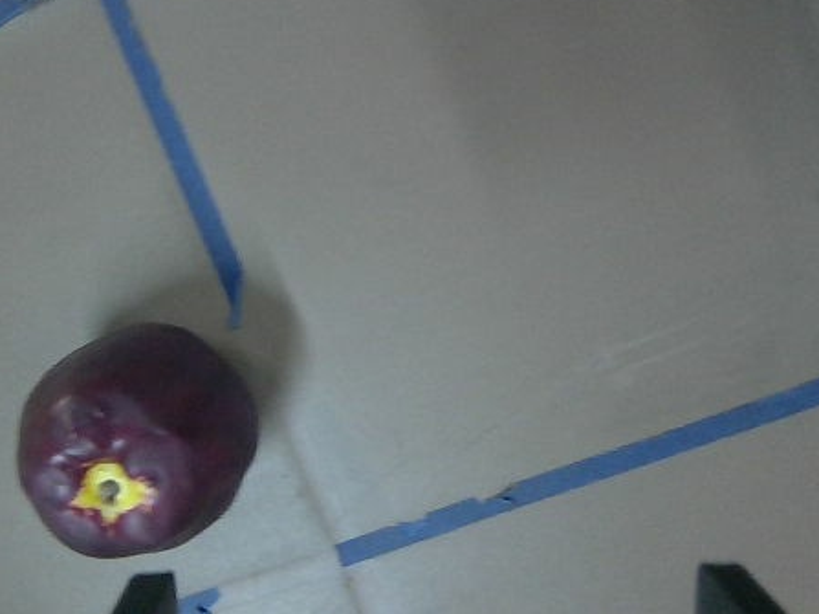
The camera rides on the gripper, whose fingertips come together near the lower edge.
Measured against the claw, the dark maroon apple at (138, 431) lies left.
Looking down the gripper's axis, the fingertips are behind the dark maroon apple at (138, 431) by 9.9 centimeters.
